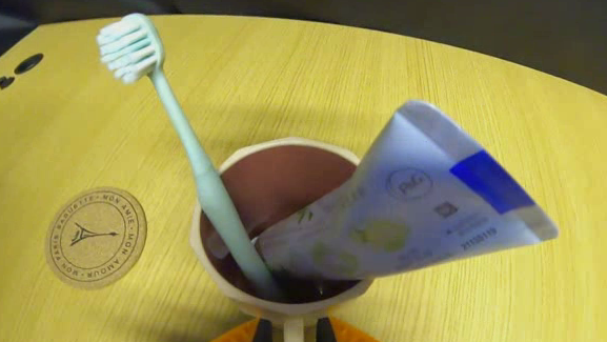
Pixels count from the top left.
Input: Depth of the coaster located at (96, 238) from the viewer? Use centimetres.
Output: 22 cm
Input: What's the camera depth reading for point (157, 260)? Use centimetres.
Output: 21 cm
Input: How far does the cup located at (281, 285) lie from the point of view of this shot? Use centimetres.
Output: 16 cm
